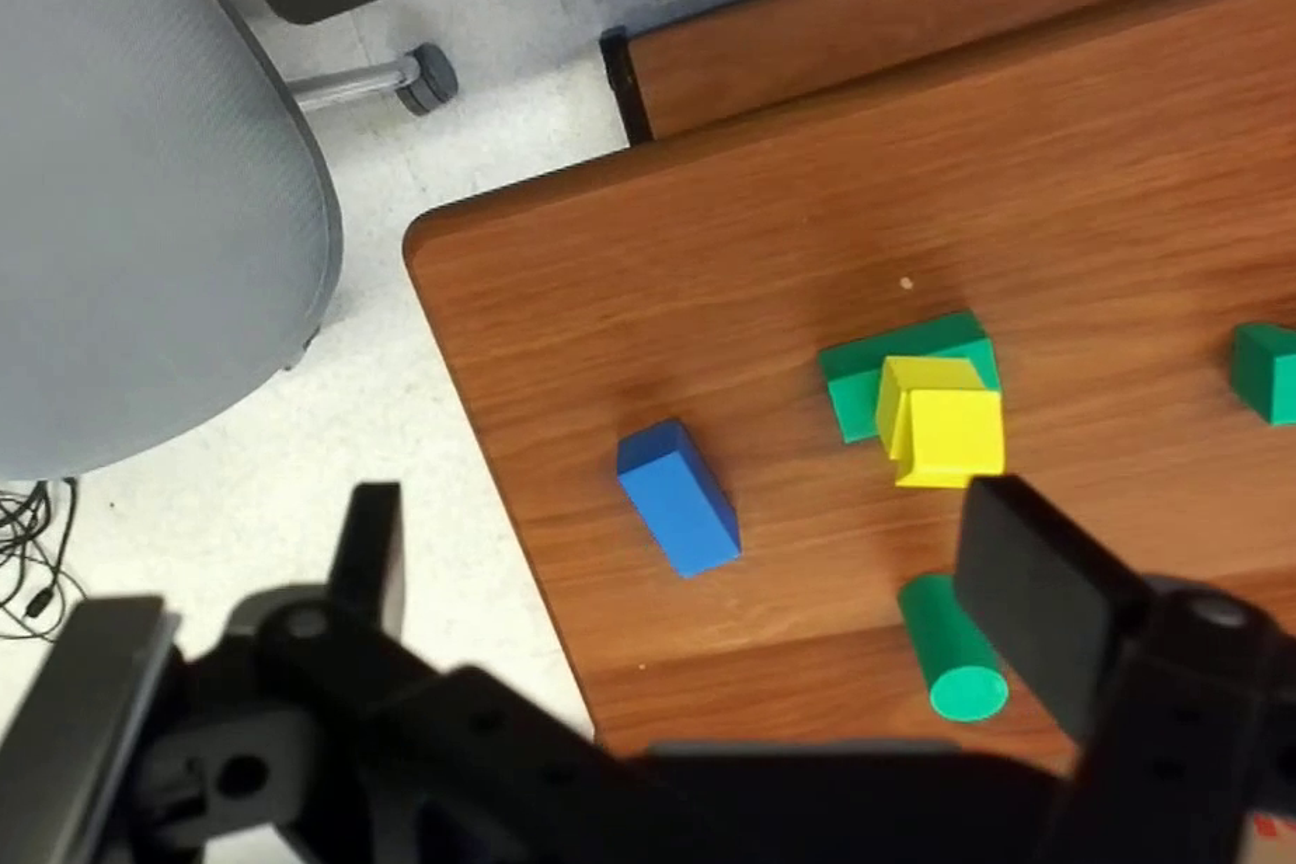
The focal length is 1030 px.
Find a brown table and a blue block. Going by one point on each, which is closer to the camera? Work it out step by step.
Brown table: at (1145, 160), depth ≈ 37.1 cm
Blue block: at (679, 504), depth ≈ 43.4 cm
Comparison: 37.1 < 43.4
Closer: brown table
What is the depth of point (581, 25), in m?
1.119
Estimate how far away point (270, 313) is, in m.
0.800
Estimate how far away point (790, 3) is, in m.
0.901
